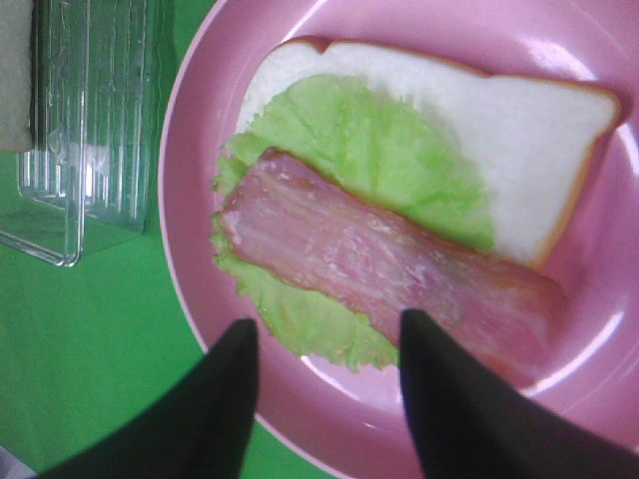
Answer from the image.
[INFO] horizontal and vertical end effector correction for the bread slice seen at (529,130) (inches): right: 2.5, up: 1.7
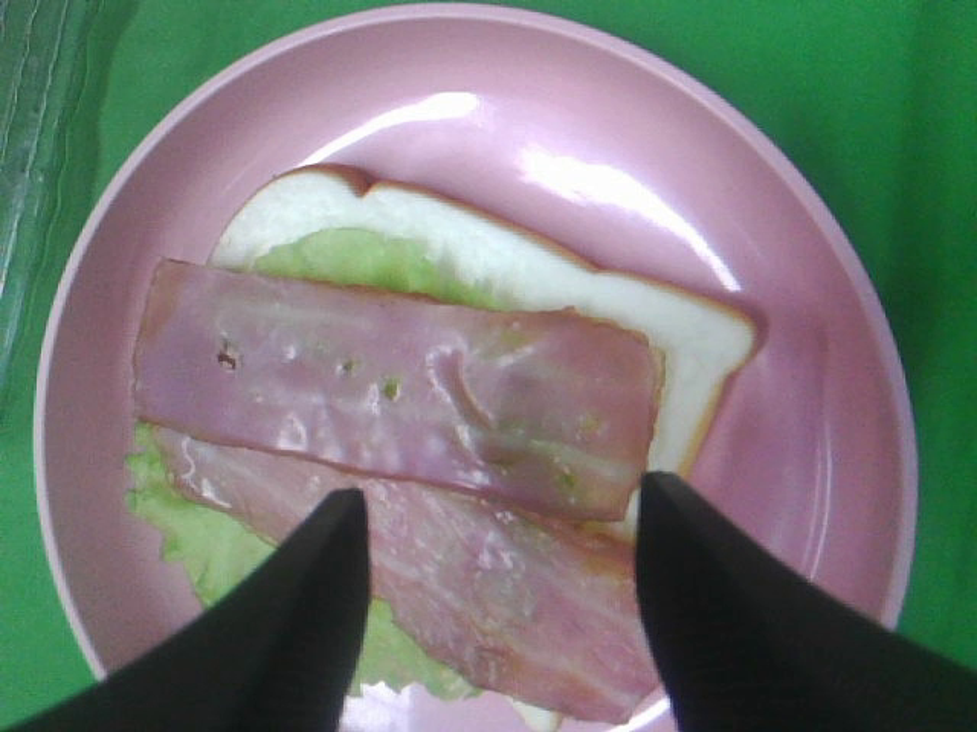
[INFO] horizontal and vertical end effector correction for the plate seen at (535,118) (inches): right: 0.5, up: 2.2
